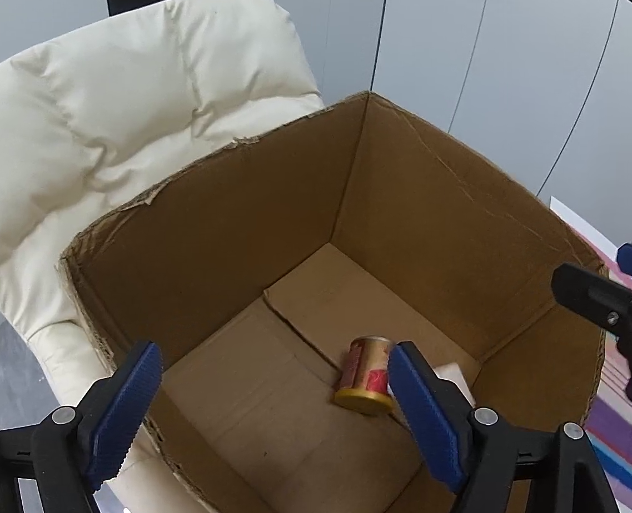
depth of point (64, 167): 26.0cm.
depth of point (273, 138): 23.4cm.
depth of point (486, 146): 125.6cm.
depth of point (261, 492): 26.0cm.
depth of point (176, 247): 22.0cm.
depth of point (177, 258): 22.7cm.
